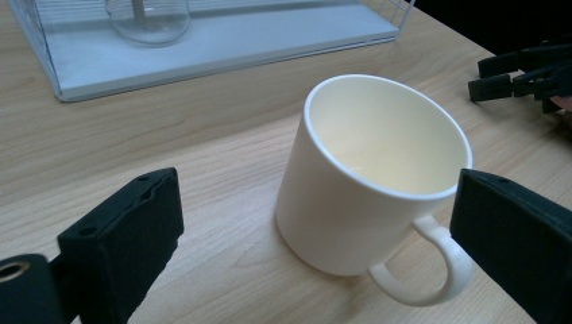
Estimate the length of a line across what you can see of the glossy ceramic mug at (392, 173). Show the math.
Actual size ≈ 10.7 cm
Edges: (363, 273), (416, 92)
Apparent size = sqrt((416 - 363)^2 + (273 - 92)^2) = 189 px
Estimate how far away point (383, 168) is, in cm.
19.8
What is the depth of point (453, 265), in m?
0.114
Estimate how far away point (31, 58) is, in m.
0.258
